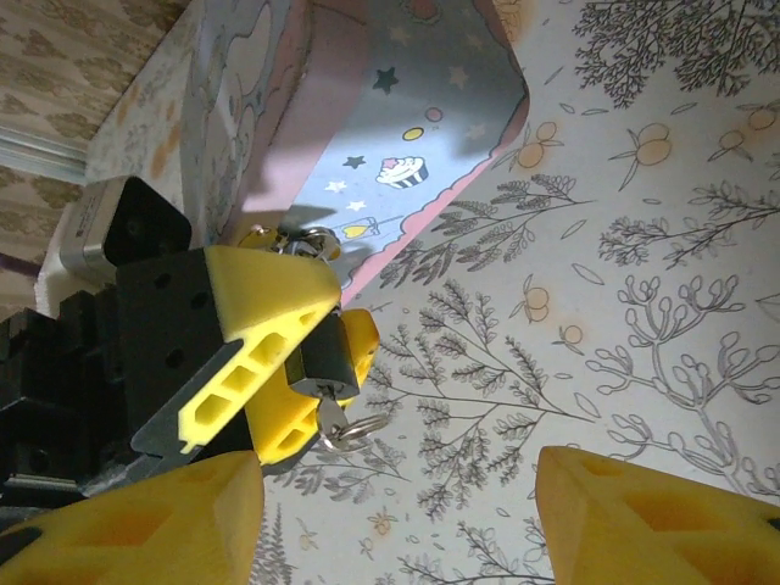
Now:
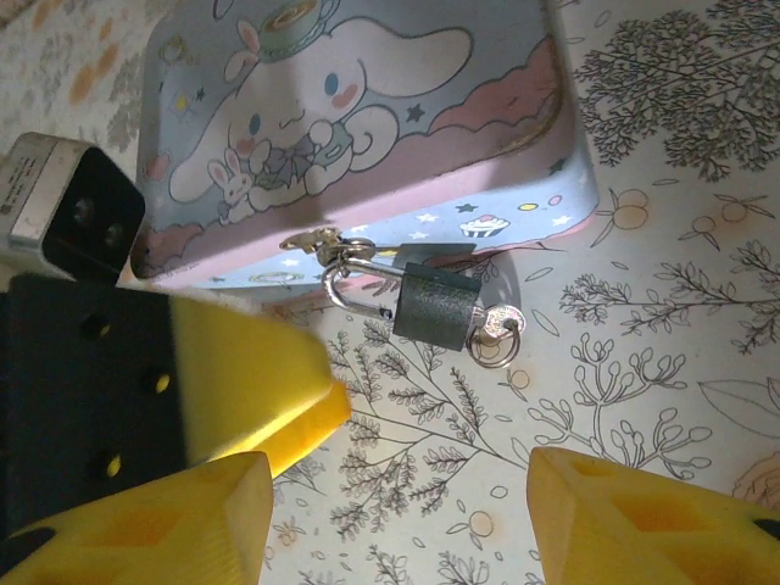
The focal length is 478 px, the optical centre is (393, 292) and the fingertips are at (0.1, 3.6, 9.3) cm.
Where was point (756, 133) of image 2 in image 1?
[770, 34]
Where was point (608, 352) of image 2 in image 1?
[656, 290]
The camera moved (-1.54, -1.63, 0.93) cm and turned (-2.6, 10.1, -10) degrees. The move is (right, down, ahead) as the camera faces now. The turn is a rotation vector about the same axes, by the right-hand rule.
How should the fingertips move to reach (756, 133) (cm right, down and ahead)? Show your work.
Match in image 1: (770, 34)
Lens distortion: small
With the camera's turn undone = (770, 34) rotated by (2.6, -10.1, 10) degrees = (690, 94)
Disparity in x = 690 - 756 = -66 px
Pixels from centre = 690 - 393 = 297 px
Depth = (focal length * move right - pixels from centre * move ahead) / disparity = (478 * (-1.54) - 297 * 0.93) / (-66) = (-736.12 - 276.21) / (-66) = -1012.33 / (-66) = 15.3 cm
Right of the camera ~ 11.8 cm
Down from the camera ~ -5.2 cm
Offset = (right, down, depth) - fingertips = (11.8, -5.2, 15.3) - (0.1, 3.6, 9.3) = (11.7, -8.8, 6.0) cm
Would the fingertips close on that exact spot? no
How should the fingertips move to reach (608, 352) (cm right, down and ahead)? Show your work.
Match in image 1: (656, 290)
Lens distortion: small
With the camera's turn undone = (656, 290) rotated by (2.6, -10.1, 10) degrees = (554, 305)
Disparity in x = 554 - 608 = -54 px
Pixels from centre = 554 - 393 = 161 px
Depth = (focal length * move right - pixels from centre * move ahead) / disparity = (478 * (-1.54) - 161 * 0.93) / (-54) = (-736.12 - 149.73) / (-54) = -885.85 / (-54) = 16.4 cm
Right of the camera = (x - centre x) * depth / focal length = (608 - 393) * 16.4 / 478 = 7.4 cm
Down from the camera = (y - centre y) * depth / focal length = (352 - 292) * 16.4 / 478 = 2.1 cm
Offset = (right, down, depth) - fingertips = (7.4, 2.1, 16.4) - (0.1, 3.6, 9.3) = (7.3, -1.5, 7.1) cm
Would the fingertips close on that exact spot? no
